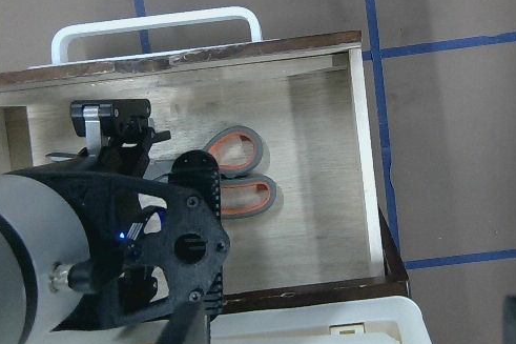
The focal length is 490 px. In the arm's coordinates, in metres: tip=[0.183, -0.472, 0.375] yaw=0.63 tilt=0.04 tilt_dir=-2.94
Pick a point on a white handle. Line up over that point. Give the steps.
White handle: pixel (67, 34)
Where the gripper would land: (339, 173)
Gap right in the picture: about -0.217 m
Gap up in the picture: about 0.120 m
Picture right, in the arm's axes = (cos(yaw), sin(yaw)) = (cos(0.63), sin(0.63)) = (0.808, 0.589)
Picture up, in the arm's axes = (-sin(yaw), cos(yaw)) = (-0.589, 0.808)
Move = gap right * picture right + gap up * picture up = -0.217 * (0.808, 0.589) + 0.120 * (-0.589, 0.808) = (-0.246, -0.031) m
Goal = tip + move = (0.183, -0.472) + (-0.246, -0.031) = (-0.063, -0.503) m
Distance to move = sqrt((-0.246)^2 + (-0.031)^2) = 0.248 m
Already lined up (within 0.02 m)? 0.248 >= 0.02, so no
